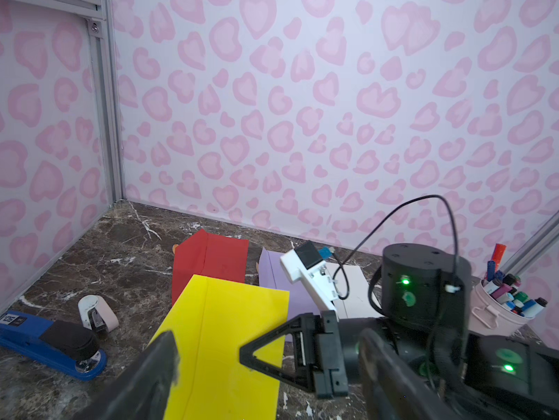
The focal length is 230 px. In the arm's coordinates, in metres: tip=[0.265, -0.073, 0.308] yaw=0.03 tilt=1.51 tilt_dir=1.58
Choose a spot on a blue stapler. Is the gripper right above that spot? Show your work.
Blue stapler: pixel (46, 342)
Spot straight below the gripper: below the image
Error right in the image ≈ -0.209 m
Error up in the image ≈ 0.116 m
Image right, in the arm's axes = (cos(yaw), sin(yaw)) = (cos(0.03), sin(0.03)) = (1.000, 0.030)
Image up, in the arm's axes = (-sin(yaw), cos(yaw)) = (-0.030, 1.000)
Move = error right × image right + error up × image up = -0.209 × (1.000, 0.030) + 0.116 × (-0.030, 1.000) = (-0.212, 0.110) m
Target = tip + move = (0.265, -0.073) + (-0.212, 0.110) = (0.053, 0.037) m
Distance to move = √((-0.212)² + 0.110²) = 0.239 m
Lined up (within 0.02 m)? 0.239 ≥ 0.02, so no
